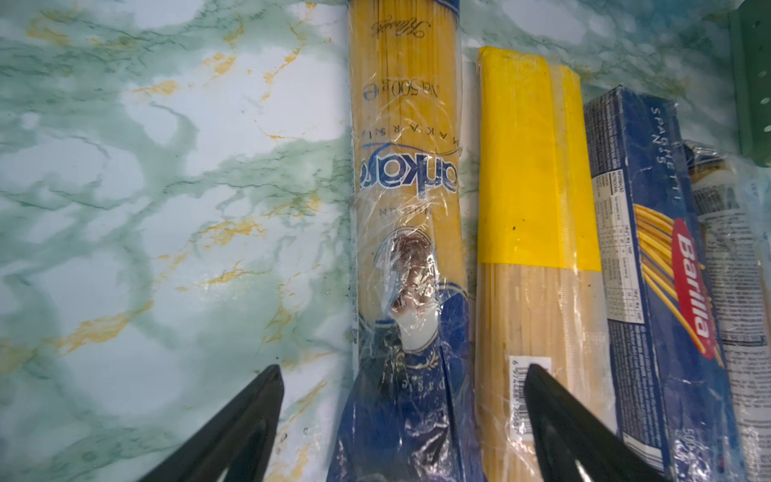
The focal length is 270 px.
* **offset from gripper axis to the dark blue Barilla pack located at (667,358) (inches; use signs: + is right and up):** 6.7, -2.4
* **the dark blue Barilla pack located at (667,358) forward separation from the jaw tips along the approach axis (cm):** 5.4
